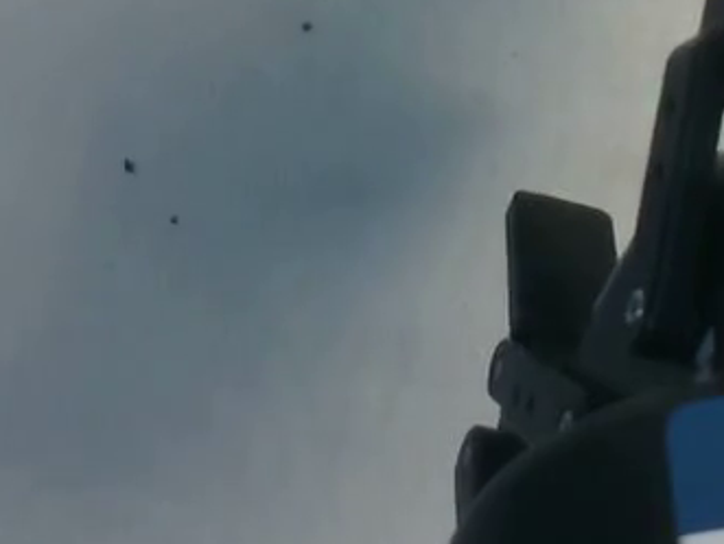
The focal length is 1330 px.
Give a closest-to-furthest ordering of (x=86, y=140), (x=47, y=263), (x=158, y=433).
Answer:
(x=86, y=140), (x=47, y=263), (x=158, y=433)

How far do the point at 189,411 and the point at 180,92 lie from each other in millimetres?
104

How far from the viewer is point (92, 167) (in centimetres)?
32.6

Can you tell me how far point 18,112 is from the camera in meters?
0.318

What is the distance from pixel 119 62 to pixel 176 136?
0.022 meters

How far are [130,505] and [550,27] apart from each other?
200 mm

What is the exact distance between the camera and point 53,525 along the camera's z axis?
1.351ft

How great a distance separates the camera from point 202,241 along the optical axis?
336 mm

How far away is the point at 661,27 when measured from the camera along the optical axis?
0.930 ft

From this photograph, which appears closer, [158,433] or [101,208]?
[101,208]

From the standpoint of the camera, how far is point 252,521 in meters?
0.402

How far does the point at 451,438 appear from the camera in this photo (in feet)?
1.216

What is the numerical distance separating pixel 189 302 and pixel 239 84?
69 millimetres

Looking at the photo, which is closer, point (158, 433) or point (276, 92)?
point (276, 92)

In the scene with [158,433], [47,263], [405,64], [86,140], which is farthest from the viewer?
[158,433]

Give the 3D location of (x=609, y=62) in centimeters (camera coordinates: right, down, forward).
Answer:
(5.5, -4.7, 29.0)

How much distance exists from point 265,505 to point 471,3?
0.176 meters

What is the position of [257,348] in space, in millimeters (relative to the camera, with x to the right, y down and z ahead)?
(-28, 20, 358)

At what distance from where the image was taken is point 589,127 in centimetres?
30.2

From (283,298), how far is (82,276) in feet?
0.168

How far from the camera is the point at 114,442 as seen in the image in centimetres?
38.6

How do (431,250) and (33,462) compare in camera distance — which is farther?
(33,462)

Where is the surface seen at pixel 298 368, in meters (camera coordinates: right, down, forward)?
(-0.017, 0.026, 0.360)
